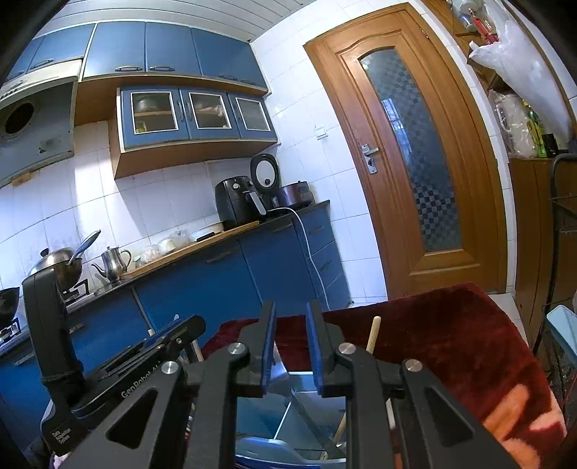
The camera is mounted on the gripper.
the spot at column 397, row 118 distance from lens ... 1.0 metres
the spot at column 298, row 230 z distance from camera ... 1.2 metres
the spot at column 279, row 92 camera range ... 1.3 metres
